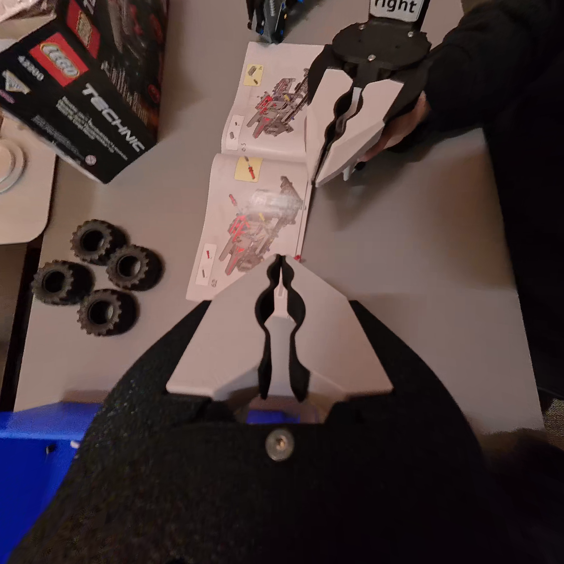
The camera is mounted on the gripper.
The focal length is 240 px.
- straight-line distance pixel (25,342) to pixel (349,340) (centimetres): 40.4
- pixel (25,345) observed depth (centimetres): 30.0
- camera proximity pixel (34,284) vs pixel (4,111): pixel (4,111)
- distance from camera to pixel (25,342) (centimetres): 29.2
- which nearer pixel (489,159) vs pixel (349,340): pixel (349,340)
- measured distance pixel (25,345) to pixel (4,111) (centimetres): 26.0
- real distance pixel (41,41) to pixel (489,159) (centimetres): 47.0
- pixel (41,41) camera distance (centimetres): 19.8
